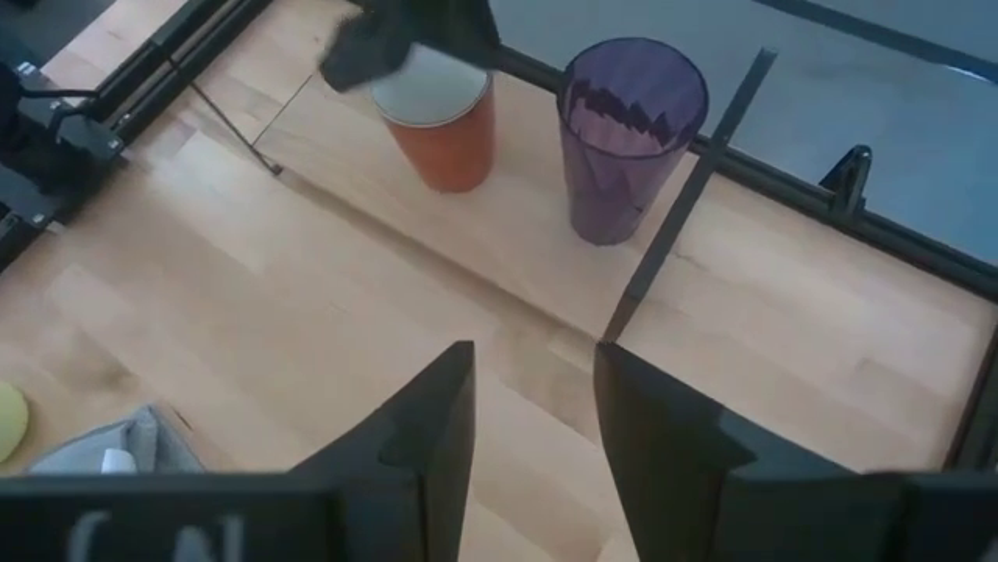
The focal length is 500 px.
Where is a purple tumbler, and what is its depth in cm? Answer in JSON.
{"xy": [632, 94], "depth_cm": 34.1}
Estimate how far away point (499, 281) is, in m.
0.438
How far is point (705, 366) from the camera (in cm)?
43.9
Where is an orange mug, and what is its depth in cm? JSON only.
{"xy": [434, 99], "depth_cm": 36.1}
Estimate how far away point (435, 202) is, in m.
0.470
